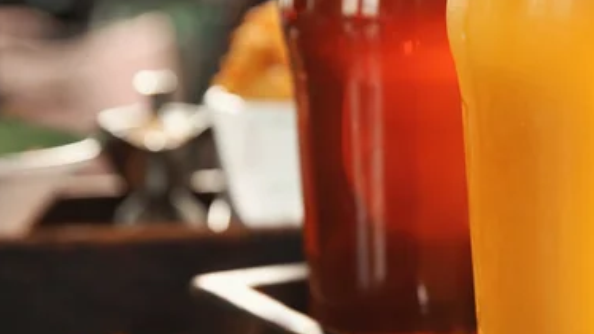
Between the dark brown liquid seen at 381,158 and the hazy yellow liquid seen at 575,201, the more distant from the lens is the dark brown liquid.
